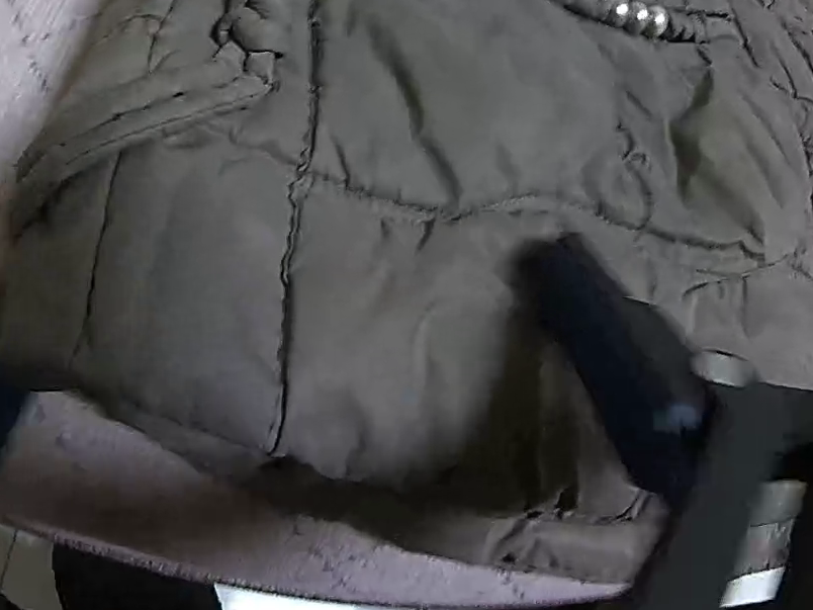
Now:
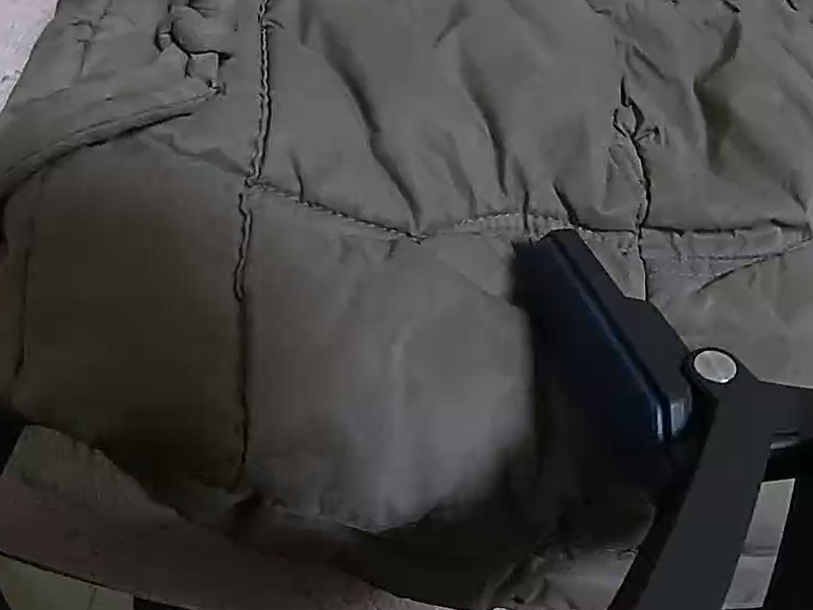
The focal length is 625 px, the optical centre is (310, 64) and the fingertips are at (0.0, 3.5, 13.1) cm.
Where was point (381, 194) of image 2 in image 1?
[418, 180]
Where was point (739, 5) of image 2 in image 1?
[712, 57]
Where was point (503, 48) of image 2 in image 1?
[517, 66]
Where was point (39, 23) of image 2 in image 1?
out of view
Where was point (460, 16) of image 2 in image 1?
[483, 33]
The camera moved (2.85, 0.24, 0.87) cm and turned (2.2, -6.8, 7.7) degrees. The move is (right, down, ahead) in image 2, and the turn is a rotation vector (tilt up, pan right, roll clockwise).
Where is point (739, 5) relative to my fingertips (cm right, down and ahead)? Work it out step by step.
Same point in image 1: (712, 57)
Lens distortion: significant, but it mostly cancels in the depth
Without the rotation = (712, 57) rotated by (-2.2, 6.8, -7.7) degrees = (822, 18)
Shift in x = 822 - 739 = 83 px
Pixels from centre = 822 - 310 = 512 px
Depth = (focal length * move right - pixels from centre * move ahead) / shift = (625 * 2.85 - 512 * 0.87) / 83 = (1781.25 - 445.44) / 83 = 1335.81 / 83 = 16.1 cm
Right of the camera ≈ 13.4 cm
Down from the camera ≈ -1.9 cm
Offset = (right, down, depth) - fingertips = (13.4, -1.9, 16.1) - (0.0, 3.5, 13.1) = (13.4, -5.4, 3.0) cm
Between the fingers? no
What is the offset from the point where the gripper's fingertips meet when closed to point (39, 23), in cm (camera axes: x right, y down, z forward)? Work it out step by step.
Same point in image 1: out of view, so can't triangulate
Depth by eye ≈ 15.4 cm
Right of the camera ≈ -7.1 cm
Down from the camera ≈ -1.1 cm
Offset = (right, down, depth) - fingertips = (-7.1, -1.1, 15.4) - (0.0, 3.5, 13.1) = (-7.1, -4.6, 2.3) cm
Between the fingers? no
